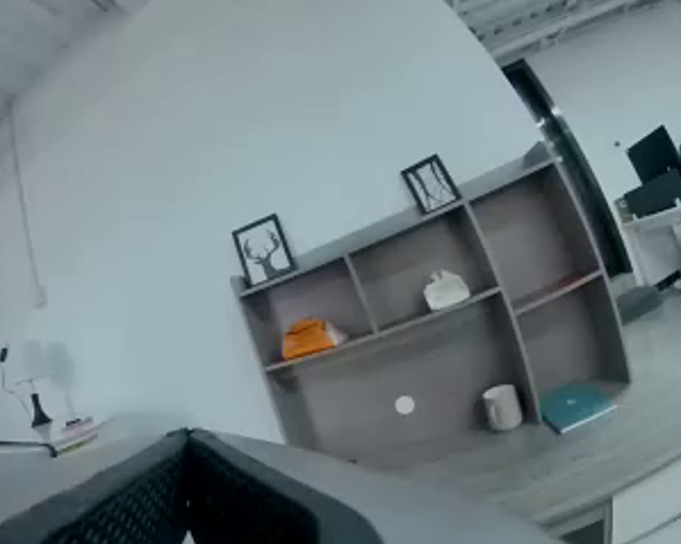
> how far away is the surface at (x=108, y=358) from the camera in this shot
Approximately 42.7 inches
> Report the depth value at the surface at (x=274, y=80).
Approximately 42.1 inches
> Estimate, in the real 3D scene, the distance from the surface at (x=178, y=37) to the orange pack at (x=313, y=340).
Approximately 50.1 inches
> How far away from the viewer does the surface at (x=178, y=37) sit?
Approximately 44.2 inches
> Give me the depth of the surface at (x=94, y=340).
Approximately 43.2 inches
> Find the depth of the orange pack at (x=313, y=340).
Approximately 35.2 inches
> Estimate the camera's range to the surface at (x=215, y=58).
Approximately 43.3 inches
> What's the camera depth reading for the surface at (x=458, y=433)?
Approximately 36.9 inches
